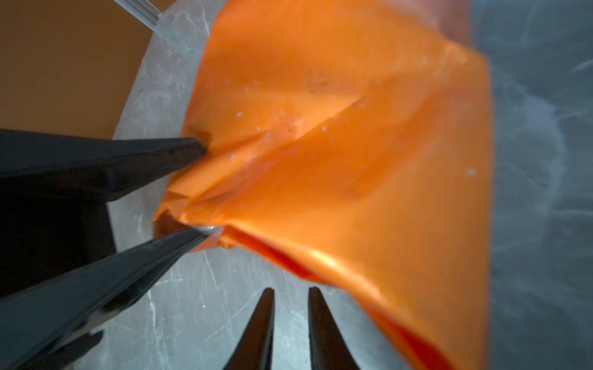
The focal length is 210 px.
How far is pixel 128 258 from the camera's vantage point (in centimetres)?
7.9

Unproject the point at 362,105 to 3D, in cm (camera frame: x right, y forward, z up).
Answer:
(2.2, 6.4, 2.1)

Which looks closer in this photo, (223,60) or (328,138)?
(328,138)

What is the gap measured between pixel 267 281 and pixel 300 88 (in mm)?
132

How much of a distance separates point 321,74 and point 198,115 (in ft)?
0.23

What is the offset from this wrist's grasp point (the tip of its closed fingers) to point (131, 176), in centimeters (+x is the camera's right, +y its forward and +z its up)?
(-8.1, 1.4, 5.1)

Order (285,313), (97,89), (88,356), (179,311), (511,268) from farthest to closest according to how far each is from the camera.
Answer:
(97,89), (88,356), (179,311), (285,313), (511,268)

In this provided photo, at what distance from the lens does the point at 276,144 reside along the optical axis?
0.263 feet

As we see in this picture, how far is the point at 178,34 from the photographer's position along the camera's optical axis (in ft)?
1.44

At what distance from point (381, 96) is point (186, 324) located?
237 mm

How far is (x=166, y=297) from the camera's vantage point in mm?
223

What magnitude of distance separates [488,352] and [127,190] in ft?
0.63

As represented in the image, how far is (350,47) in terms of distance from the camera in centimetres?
6.8

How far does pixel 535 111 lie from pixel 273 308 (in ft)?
0.48

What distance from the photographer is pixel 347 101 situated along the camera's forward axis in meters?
0.07

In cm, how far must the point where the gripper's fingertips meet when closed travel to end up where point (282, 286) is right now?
5.8

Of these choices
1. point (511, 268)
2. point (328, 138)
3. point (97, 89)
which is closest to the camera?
point (328, 138)

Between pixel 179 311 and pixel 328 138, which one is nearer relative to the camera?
pixel 328 138

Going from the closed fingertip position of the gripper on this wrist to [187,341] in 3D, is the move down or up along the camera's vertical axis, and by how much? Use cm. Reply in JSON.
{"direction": "down", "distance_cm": 8.9}

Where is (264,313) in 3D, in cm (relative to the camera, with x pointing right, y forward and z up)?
(-0.9, 7.6, -4.6)

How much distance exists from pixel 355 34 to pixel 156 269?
0.13 m

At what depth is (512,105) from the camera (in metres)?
0.10

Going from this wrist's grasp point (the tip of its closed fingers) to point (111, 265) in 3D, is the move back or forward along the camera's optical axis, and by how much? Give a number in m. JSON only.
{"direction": "back", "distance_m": 0.018}

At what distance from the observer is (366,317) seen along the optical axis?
114mm

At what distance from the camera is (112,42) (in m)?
0.55

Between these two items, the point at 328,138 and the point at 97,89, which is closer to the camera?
the point at 328,138

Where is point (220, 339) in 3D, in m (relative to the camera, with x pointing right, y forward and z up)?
(-0.056, 0.167, -0.122)
